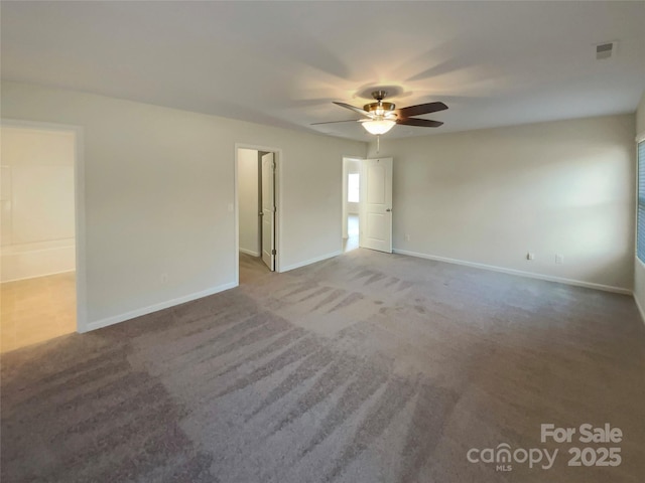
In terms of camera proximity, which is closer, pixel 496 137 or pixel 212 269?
pixel 212 269

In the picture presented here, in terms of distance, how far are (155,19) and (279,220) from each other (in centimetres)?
367

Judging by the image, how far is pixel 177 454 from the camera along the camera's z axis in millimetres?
1779

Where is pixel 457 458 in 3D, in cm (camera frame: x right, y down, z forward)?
(75, 121, 176)

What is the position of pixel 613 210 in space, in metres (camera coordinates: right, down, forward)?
(4.04, -0.43, 4.41)

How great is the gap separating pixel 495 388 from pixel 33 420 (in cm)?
315

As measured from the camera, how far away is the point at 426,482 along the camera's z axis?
162 cm

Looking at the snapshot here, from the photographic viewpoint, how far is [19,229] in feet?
16.8

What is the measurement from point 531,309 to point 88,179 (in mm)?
5189

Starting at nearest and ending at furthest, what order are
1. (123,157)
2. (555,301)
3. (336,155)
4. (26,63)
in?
(26,63) < (123,157) < (555,301) < (336,155)

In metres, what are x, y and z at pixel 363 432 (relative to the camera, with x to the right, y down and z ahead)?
(0.25, 1.17, 1.94)

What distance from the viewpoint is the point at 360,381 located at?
8.01 feet

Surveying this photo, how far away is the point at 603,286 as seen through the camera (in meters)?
4.58

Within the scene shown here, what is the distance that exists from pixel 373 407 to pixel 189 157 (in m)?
3.53

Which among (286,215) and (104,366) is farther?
(286,215)

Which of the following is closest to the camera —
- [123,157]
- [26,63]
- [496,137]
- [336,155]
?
[26,63]

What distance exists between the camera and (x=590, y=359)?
109 inches

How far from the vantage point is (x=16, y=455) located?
5.79ft

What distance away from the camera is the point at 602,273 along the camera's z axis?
15.0 feet

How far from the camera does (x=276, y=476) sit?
5.40 feet

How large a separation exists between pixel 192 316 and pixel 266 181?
2840mm

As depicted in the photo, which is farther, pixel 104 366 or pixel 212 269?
pixel 212 269

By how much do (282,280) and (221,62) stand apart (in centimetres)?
324
